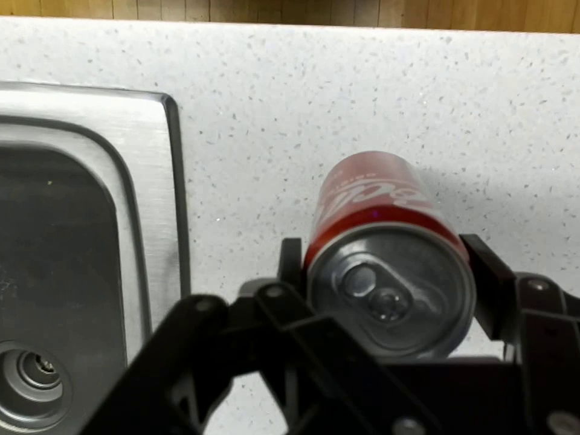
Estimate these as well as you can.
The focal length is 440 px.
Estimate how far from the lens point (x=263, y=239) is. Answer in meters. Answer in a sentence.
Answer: From the lens, point (x=263, y=239) is about 0.318 meters away.
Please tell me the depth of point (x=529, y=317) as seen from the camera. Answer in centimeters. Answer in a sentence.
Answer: The camera sees point (x=529, y=317) at a depth of 10.3 centimeters.
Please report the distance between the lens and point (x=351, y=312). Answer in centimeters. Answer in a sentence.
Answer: The estimated depth of point (x=351, y=312) from the camera is 14.4 centimeters.
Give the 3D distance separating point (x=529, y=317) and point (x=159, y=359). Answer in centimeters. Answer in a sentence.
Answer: Point (x=529, y=317) and point (x=159, y=359) sit about 8.5 centimeters from each other.
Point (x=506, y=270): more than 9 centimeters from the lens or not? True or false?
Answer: true
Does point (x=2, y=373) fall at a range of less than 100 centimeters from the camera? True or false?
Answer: true
